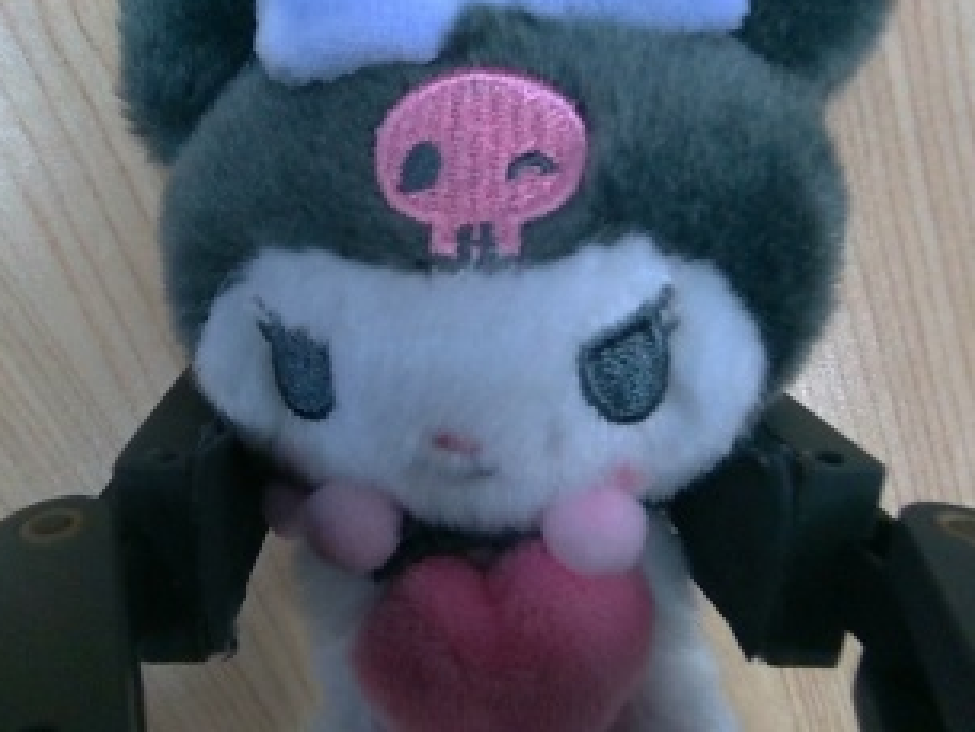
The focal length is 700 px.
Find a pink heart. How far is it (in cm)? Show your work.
Location: (500, 647)
Edges: (359, 637), (647, 637)
Size in pixels = 647 − 359 = 288 px
True size ≈ 3.0 cm
Distance = focal length × true size / size in pixels = 700 × 3.0 / 288 = 7.3 cm
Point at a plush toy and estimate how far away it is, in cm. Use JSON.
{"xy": [506, 202], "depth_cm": 6.1}
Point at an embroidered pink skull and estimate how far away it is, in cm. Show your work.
Location: (481, 139)
Edges: (417, 220), (550, 86)
Size in pixels = √((550 − 417)² + (220 − 86)²) = 189 px
True size ≈ 1.6 cm
Distance = focal length × true size / size in pixels = 700 × 1.6 / 189 = 5.9 cm
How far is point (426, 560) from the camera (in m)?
0.075
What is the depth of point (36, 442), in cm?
11.5
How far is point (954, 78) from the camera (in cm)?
10.5
